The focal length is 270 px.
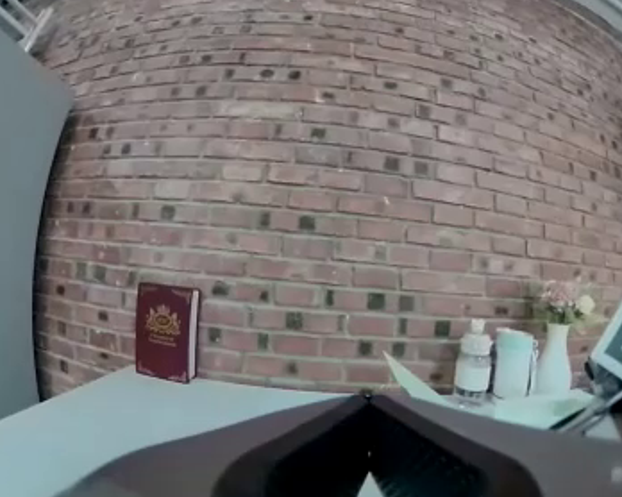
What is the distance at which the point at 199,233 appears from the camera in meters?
0.67

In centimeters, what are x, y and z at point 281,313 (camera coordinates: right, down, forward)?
(-7.2, 15.4, 63.4)

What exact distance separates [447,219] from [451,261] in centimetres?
11.2

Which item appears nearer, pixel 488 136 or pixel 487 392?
pixel 487 392

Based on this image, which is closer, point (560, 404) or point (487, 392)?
point (560, 404)

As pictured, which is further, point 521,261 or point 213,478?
point 521,261

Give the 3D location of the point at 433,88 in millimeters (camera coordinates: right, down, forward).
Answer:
(335, -470, 659)

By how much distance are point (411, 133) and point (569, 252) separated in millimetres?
606

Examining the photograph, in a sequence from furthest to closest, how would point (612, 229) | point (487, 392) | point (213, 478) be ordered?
point (612, 229)
point (487, 392)
point (213, 478)

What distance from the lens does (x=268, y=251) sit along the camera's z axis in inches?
25.58

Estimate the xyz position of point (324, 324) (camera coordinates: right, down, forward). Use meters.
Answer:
(0.029, 0.180, 0.625)

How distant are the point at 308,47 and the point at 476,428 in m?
0.91

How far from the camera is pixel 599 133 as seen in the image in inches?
23.89

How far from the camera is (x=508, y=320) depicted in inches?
23.11

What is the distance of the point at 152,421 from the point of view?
1.351 feet

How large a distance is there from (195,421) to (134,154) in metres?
0.69

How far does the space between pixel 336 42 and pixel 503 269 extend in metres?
0.81

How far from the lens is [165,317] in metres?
0.60

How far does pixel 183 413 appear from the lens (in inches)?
17.84

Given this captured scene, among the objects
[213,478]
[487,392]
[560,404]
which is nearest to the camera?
[213,478]

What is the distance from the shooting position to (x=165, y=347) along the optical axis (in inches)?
23.35

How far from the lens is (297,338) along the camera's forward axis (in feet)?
2.05

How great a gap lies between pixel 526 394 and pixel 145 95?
1.30 meters
